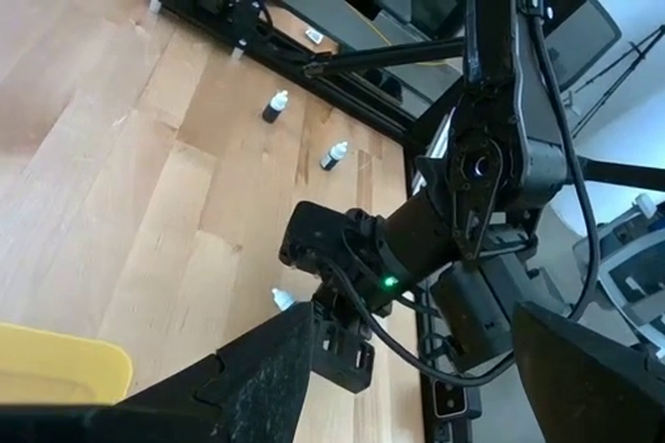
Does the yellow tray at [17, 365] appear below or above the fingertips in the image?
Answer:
In the image, the yellow tray at [17, 365] is below the fingertips.
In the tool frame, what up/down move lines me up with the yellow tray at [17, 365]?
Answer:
It's 12.0 cm down.
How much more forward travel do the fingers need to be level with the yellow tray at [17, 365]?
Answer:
13.9 cm in the pointing direction.
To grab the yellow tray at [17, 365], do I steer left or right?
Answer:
My answer: left.
